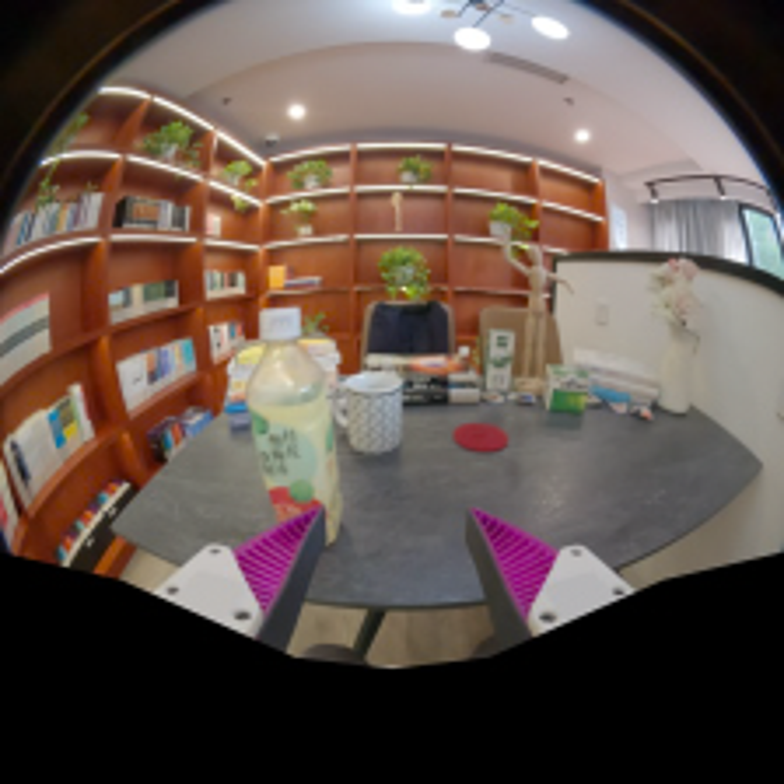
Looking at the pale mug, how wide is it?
Roughly 7.6 cm.
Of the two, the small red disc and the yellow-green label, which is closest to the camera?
The yellow-green label.
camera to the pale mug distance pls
Roughly 39.6 cm.
